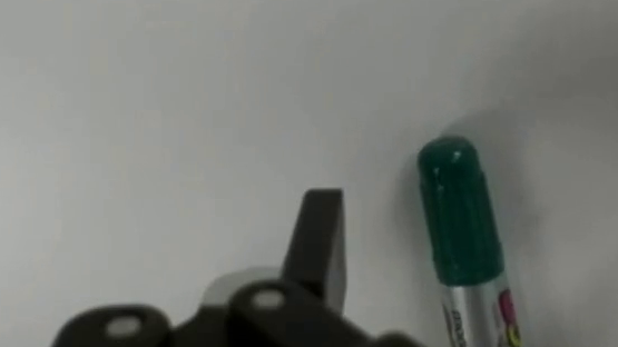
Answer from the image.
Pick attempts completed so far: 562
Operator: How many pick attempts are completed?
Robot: 562 pick attempts
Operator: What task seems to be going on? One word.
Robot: Grasping
Operator: distance from camera to point (235, 156)?
Robot: 20.8 cm
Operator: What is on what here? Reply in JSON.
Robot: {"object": "green-capped marker", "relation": "on", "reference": "whitish surface"}
Operator: Point (375, 51) — depth?
Robot: 19.5 cm
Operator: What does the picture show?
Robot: A dark robot gripper is over a plain whitish surface, with a green-capped marker lying to its right.
Operator: Need depth of the green-capped marker near (471, 268) from the camera.
Robot: 19.3 cm
